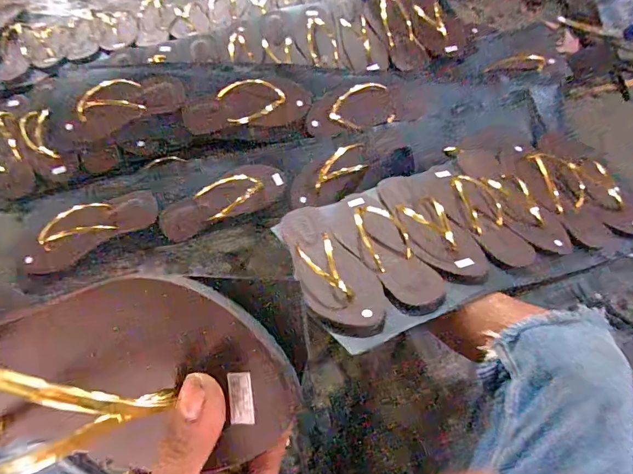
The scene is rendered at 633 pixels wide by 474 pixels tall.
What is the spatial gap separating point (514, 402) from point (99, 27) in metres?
1.15

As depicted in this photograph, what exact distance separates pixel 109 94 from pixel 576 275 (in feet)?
3.17

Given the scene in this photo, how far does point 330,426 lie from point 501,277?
30.9 centimetres

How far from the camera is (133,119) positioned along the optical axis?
0.86m

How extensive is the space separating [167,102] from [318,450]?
724mm

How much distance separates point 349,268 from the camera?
1.906 ft

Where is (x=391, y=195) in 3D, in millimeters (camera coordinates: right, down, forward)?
(127, -70, 699)

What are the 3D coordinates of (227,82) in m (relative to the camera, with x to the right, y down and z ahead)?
(-0.182, -0.317, 0.859)

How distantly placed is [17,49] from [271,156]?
717 millimetres

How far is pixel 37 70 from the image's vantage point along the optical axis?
3.209 ft

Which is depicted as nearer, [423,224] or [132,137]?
[423,224]

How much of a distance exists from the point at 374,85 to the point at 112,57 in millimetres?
589

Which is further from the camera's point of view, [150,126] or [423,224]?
[150,126]

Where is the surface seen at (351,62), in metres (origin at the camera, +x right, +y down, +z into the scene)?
(0.073, -0.362, 0.856)

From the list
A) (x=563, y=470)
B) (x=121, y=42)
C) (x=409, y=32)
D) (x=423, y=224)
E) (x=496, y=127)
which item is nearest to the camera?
(x=563, y=470)

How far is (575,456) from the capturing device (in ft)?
1.32

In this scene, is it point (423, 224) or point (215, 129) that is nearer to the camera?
point (423, 224)

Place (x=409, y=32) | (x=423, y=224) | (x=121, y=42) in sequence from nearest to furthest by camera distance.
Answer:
(x=423, y=224)
(x=409, y=32)
(x=121, y=42)

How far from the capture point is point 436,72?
864mm

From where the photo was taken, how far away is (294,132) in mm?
825

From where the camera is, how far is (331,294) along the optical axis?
0.55 meters

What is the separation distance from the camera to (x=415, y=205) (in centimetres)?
67.9

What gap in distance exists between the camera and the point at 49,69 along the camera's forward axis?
97.2 cm
